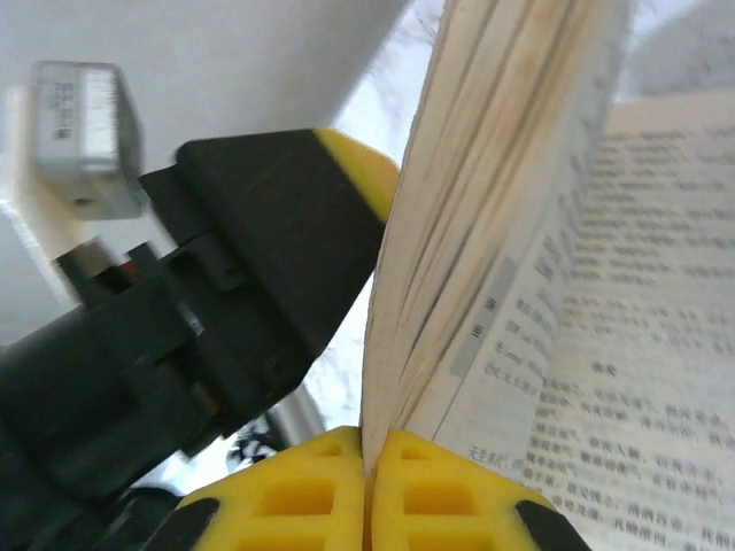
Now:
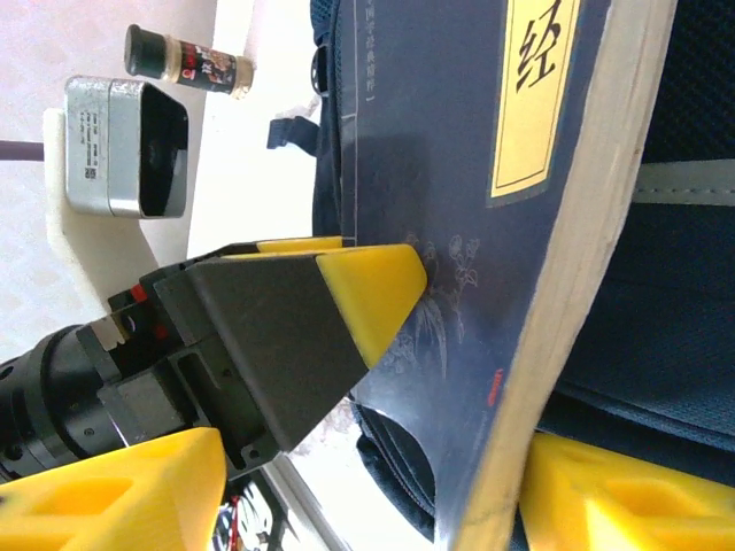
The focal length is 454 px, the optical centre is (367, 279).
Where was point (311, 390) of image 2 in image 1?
moved
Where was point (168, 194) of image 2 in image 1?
moved
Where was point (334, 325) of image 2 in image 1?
moved
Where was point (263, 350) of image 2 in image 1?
moved
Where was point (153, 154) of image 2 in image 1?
moved
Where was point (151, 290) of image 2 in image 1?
moved
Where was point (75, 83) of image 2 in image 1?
moved
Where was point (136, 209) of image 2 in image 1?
moved
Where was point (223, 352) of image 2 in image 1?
moved
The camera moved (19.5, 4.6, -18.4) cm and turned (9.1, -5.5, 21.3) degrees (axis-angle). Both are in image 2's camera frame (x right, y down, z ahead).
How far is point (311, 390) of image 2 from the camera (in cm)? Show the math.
Same point in image 1: it moved, so can't triangulate
Estimated depth ≈ 12.3 cm
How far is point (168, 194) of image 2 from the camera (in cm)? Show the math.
Same point in image 1: it moved, so can't triangulate
Estimated depth ≈ 16.3 cm
